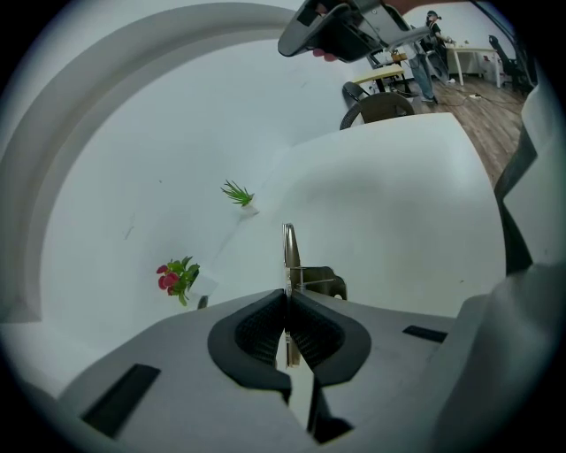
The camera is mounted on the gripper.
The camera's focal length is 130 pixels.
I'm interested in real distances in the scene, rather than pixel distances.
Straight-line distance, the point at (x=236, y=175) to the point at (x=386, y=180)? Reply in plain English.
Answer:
I get 45.3 cm.
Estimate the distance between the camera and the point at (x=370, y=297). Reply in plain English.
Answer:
Close to 13.7 cm.
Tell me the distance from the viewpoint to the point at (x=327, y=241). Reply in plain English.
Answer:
It's roughly 22.0 cm from the lens.
